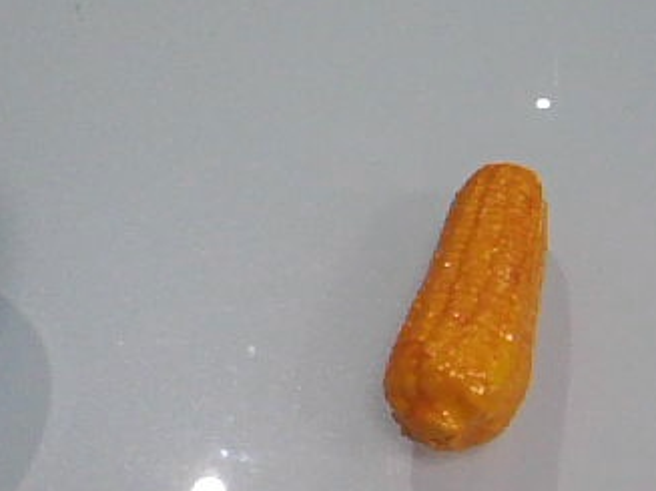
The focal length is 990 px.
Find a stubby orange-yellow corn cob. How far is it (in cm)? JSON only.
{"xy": [458, 371], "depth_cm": 31.0}
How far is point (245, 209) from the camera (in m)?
0.416
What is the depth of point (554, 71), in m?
0.486
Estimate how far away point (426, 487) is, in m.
0.331
